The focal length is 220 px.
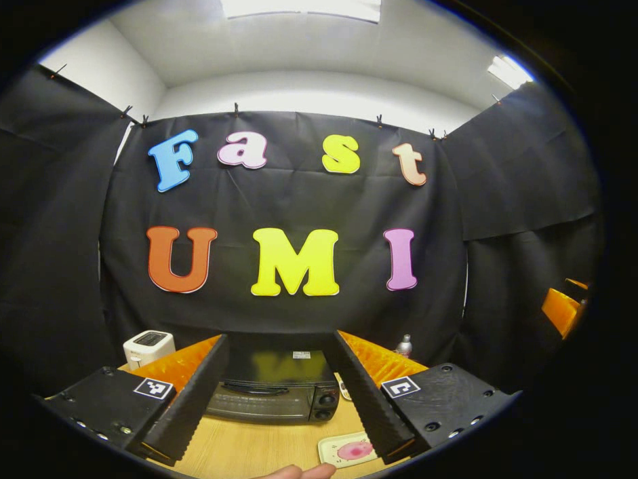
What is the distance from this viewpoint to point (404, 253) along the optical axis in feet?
2.778

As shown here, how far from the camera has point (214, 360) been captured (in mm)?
95

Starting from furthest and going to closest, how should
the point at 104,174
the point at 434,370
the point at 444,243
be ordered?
the point at 444,243, the point at 104,174, the point at 434,370

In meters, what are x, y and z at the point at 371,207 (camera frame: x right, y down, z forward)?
(0.226, -0.154, 0.899)

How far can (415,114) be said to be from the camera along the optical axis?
48.01 inches

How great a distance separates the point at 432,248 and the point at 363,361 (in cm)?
93.6

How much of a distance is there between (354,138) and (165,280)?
3.650ft

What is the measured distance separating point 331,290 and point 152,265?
0.696m

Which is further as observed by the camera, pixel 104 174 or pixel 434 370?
pixel 104 174

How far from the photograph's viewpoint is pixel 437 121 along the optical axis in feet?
4.091

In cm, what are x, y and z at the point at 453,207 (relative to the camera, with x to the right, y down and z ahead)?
(68.9, -17.9, 93.6)

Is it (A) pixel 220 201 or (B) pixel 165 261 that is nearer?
(B) pixel 165 261

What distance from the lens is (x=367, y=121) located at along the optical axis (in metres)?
1.015

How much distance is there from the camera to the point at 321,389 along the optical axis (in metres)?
0.329

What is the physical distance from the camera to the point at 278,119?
898 millimetres

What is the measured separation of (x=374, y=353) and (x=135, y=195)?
1.019 metres

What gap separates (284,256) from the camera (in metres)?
0.769

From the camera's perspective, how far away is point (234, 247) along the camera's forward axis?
743 millimetres

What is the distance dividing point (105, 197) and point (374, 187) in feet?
3.875

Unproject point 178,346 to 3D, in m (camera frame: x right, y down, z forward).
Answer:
(-0.510, 0.466, 0.597)

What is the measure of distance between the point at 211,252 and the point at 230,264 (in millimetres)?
88

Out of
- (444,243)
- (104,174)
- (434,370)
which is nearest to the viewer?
(434,370)
